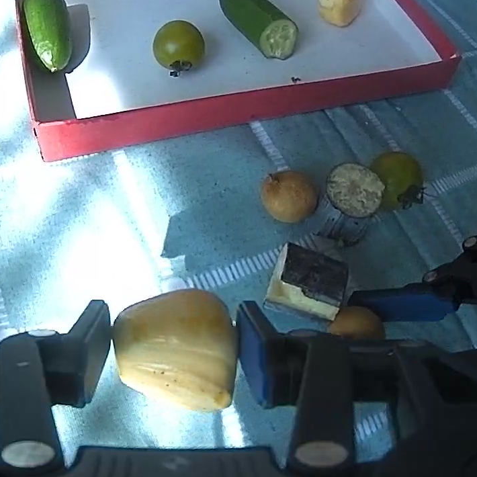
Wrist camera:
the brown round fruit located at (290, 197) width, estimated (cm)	3.1
